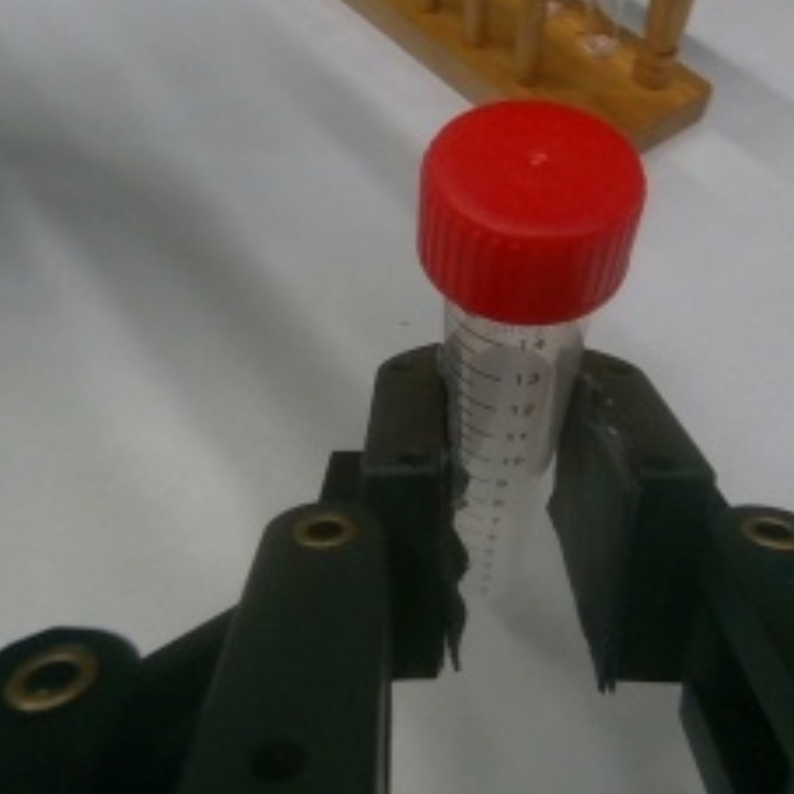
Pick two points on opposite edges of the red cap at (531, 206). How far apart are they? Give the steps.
Actual size ~ 1.8 cm
Opposite edges: (531, 103), (531, 323)
Size in the image = 323 - 103 = 220 px
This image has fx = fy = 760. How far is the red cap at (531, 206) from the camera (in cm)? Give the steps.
Depth = focal length * actual size / size in the image = 760 * 1.8 / 220 = 6.2 cm
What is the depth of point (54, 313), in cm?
23.7
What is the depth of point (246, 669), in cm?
5.4
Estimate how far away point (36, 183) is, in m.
0.268
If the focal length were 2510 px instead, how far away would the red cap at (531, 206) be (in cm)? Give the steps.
Depth = focal length * actual size / size in the image = 2510 * 1.8 / 220 = 20.5 cm
